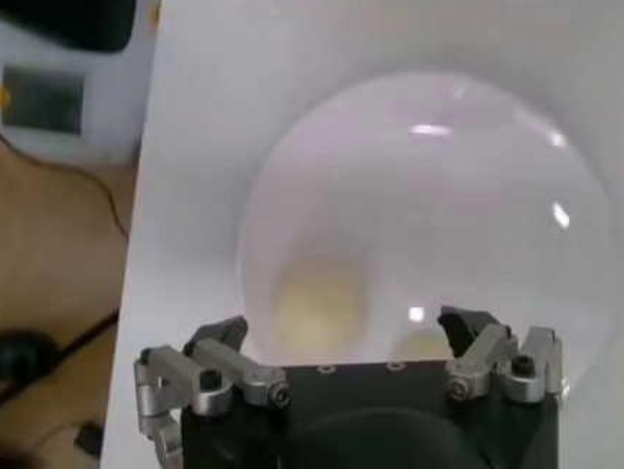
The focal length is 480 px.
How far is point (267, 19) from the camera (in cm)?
42.2
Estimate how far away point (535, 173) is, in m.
0.411
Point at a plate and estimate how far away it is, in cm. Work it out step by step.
Position in the image: (474, 169)
Edges: (245, 213), (610, 229)
Apparent size = √((610 − 245)² + (229 − 213)²) = 365 px
Actual size ≈ 31.7 cm
Depth = focal length × actual size / apparent size = 480 × 31.7 / 365 = 41.7 cm
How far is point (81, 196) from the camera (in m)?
1.151
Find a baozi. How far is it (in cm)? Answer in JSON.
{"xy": [319, 299], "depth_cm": 41.0}
